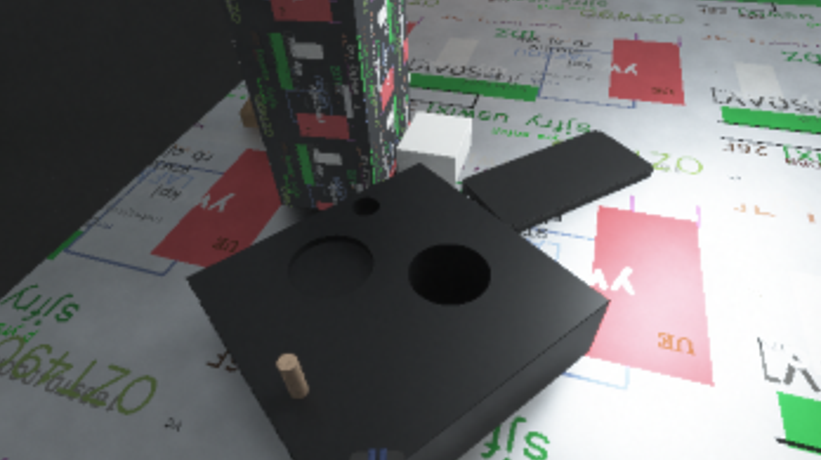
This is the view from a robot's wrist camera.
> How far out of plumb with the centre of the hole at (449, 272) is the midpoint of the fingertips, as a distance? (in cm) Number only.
13.5
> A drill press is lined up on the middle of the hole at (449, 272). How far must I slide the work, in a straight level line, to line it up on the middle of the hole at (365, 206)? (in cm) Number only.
7.6
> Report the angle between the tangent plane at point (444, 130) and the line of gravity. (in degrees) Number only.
90
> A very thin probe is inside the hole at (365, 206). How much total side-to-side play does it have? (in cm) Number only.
1.8
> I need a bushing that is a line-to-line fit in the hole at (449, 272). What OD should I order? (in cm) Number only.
4.5
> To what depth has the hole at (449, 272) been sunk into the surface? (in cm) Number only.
4.3
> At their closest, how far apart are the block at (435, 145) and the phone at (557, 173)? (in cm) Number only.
0.6
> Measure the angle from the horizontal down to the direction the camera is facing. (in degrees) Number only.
43
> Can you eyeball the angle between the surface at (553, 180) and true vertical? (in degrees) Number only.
90
